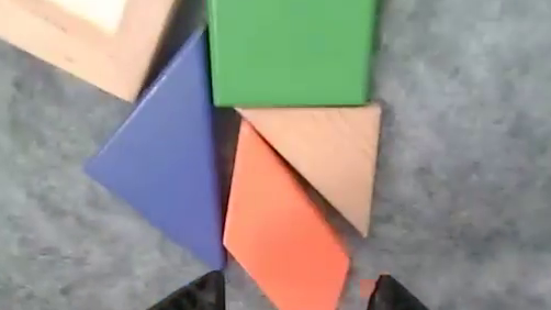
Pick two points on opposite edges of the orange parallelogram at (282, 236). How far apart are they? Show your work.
Physical span ~ 2.6 cm
Endpoints: (244, 269), (318, 206)
Span in pixels = sqrt((318 - 244)**2 + (269 - 206)**2) = 97 px
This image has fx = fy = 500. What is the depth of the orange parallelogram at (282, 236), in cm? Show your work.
Depth = focal length * physical span / span in pixels = 500 * 2.6 / 97 = 13.4 cm
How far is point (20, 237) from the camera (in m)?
0.15
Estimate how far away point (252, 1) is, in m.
0.10
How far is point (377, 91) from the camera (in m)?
0.12
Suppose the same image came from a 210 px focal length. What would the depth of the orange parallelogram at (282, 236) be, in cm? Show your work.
Depth = focal length * physical span / span in pixels = 210 * 2.6 / 97 = 5.6 cm
